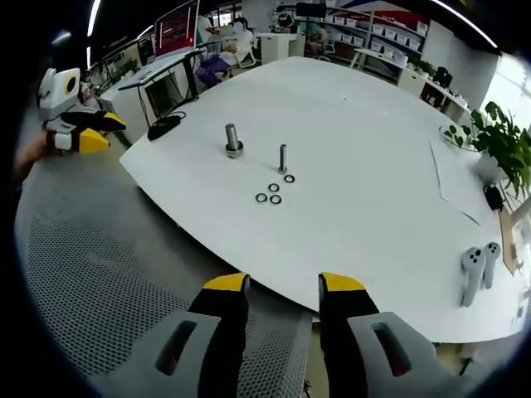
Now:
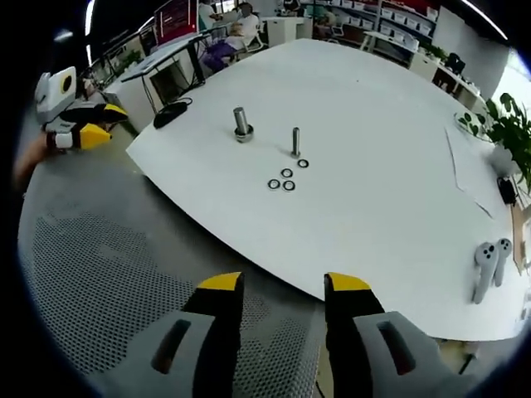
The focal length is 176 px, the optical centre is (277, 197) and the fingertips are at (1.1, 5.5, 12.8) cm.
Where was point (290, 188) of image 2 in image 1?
[277, 202]
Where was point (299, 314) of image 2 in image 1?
[284, 325]
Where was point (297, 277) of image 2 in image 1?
[284, 285]
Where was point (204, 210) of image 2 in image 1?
[194, 222]
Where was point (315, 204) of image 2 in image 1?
[301, 217]
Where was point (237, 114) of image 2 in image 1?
[229, 131]
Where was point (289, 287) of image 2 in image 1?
[277, 296]
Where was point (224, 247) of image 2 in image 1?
[214, 257]
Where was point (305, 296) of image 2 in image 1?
[292, 305]
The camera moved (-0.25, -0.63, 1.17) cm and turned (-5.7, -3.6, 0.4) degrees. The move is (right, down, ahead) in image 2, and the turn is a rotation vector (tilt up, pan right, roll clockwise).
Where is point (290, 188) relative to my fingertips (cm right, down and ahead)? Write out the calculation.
Match in image 1: (277, 202)
Lens distortion: small
With the camera's turn undone = (277, 202) rotated by (5.7, 3.6, -0.4) degrees = (288, 184)
Parallax in y = 184 − 188 = -4 px, too small to triangulate
Estimated depth ≈ 26.4 cm
Right of the camera = (x − centre x) × depth ÷ focal length = (290 − 277) × 26.4 ÷ 176 = 1.9 cm
Down from the camera = (y − centre y) × depth ÷ focal length = (188 − 197) × 26.4 ÷ 176 = -1.3 cm
From the fingertips = (right, down, depth) − fingertips = (1.9, -1.3, 26.4) − (1.1, 5.5, 12.8) = (0.8, -6.8, 13.6) cm
Between the fingers? no
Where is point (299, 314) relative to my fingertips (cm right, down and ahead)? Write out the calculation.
Match in image 1: (284, 325)
Lens distortion: too large to triangulate
Estimated depth ≈ 17.5 cm
Right of the camera ≈ 2.6 cm
Down from the camera ≈ 14.0 cm
From the fingertips = (right, down, depth) − fingertips = (2.6, 14.0, 17.5) − (1.1, 5.5, 12.8) = (1.5, 8.5, 4.7) cm
Between the fingers? no
